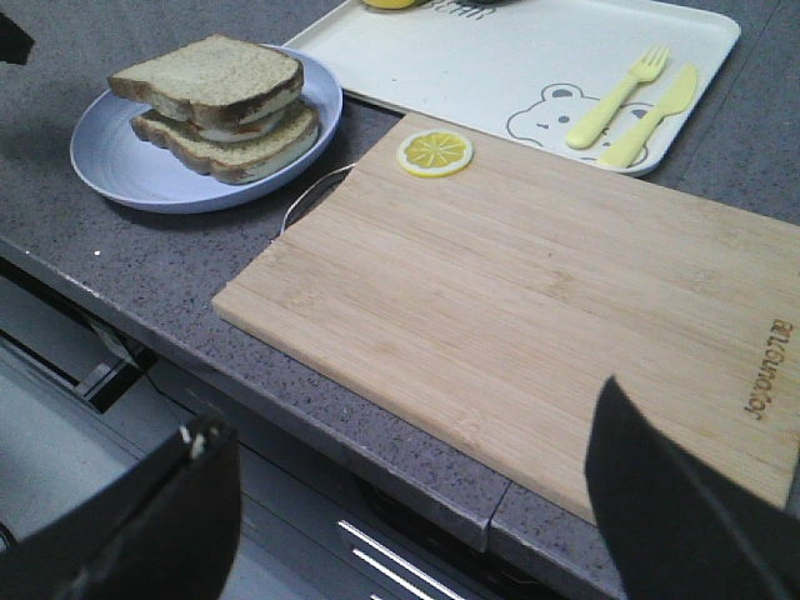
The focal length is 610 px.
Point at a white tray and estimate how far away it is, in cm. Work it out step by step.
Position in the image: (500, 61)
Edge pixels: (318, 21), (699, 99)
Size in pixels = sqrt((699 - 318)^2 + (99 - 21)^2) = 389 px
Physical size: about 37.8 cm
Distance from the camera = focal length * physical size / size in pixels = 610 * 37.8 / 389 = 59.3 cm
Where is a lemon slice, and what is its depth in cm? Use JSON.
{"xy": [434, 153], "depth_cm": 47.2}
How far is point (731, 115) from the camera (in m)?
0.50
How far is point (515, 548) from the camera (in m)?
0.31
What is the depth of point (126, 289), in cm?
43.2
